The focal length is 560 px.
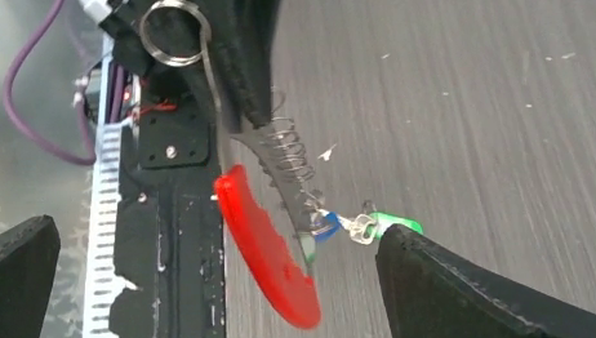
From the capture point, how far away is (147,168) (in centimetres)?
52.5

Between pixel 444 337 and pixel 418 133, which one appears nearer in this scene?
pixel 444 337

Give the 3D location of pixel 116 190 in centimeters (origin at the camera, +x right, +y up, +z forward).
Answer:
(-17.5, -2.1, 52.1)

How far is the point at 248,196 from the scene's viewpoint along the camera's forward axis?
17.2 cm

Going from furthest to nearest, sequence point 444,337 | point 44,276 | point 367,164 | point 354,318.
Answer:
point 367,164
point 354,318
point 44,276
point 444,337

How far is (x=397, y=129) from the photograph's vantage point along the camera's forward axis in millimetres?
533

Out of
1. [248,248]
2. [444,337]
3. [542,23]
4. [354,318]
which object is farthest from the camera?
[542,23]

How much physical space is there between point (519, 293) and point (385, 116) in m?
0.45

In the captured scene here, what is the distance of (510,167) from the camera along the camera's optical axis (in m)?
0.51

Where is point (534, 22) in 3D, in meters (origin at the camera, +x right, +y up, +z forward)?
(0.226, 0.142, 0.571)

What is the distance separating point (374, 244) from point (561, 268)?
0.15m

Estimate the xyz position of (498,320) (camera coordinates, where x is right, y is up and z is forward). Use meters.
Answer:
(0.030, -0.023, 0.089)

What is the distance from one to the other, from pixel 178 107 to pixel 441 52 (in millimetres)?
263

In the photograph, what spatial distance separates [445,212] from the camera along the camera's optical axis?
19.66 inches

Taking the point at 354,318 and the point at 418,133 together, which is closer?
the point at 354,318

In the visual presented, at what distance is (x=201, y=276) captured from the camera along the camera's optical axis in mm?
486

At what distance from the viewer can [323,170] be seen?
20.47 inches

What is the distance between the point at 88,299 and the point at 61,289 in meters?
0.03

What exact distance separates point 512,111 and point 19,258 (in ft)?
1.62

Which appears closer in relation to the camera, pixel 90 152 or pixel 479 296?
pixel 479 296

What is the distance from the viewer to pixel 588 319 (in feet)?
0.29

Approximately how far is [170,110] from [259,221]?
392 mm

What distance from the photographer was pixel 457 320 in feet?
0.34
